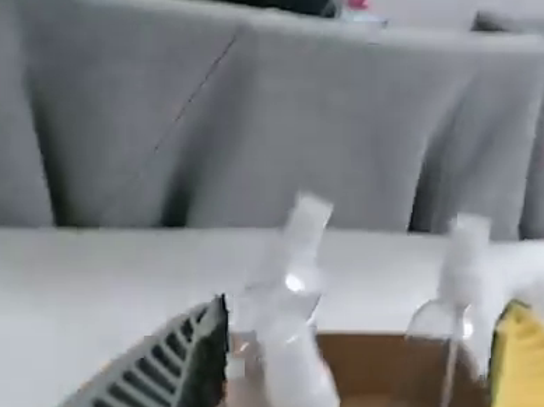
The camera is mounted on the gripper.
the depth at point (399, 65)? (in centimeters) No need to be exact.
approx. 46 cm
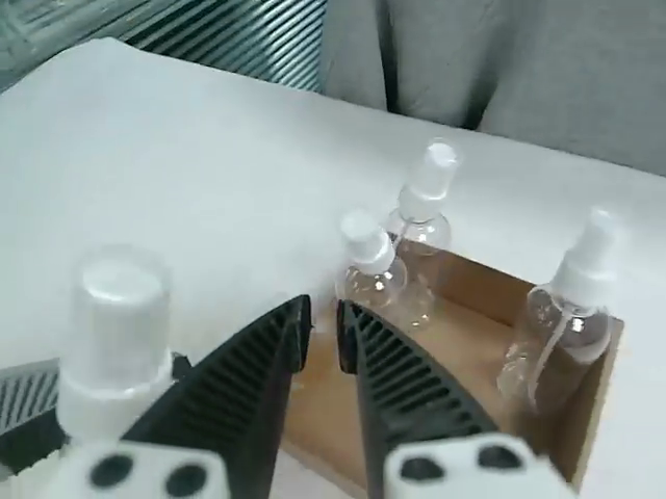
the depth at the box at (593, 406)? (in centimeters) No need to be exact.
approx. 25 cm
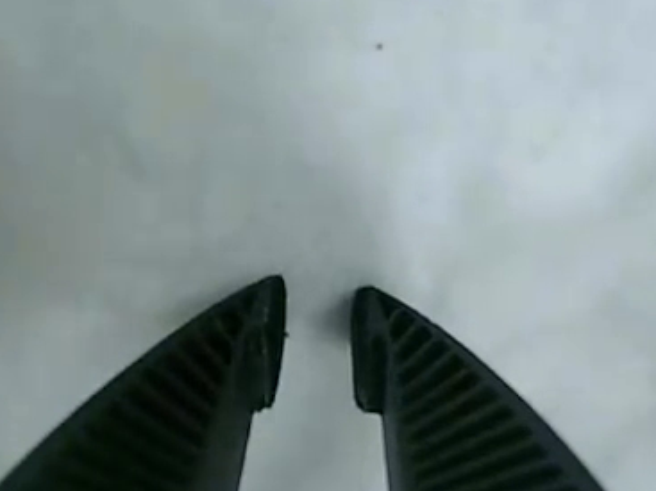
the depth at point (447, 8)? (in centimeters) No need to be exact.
approx. 12 cm
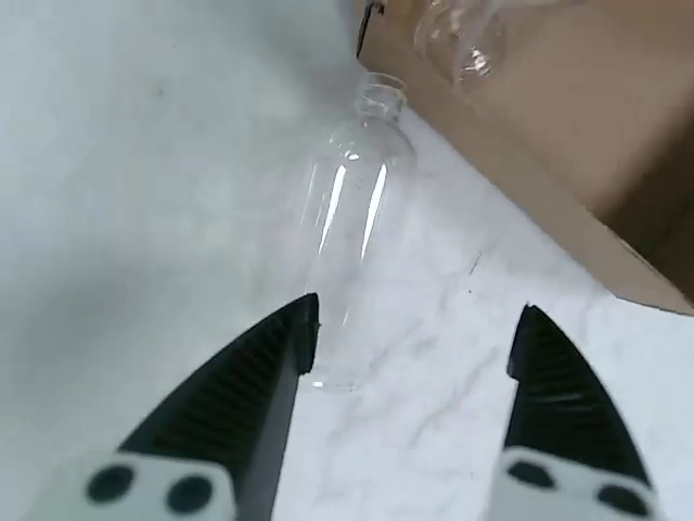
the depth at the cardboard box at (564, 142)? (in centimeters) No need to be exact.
approx. 22 cm
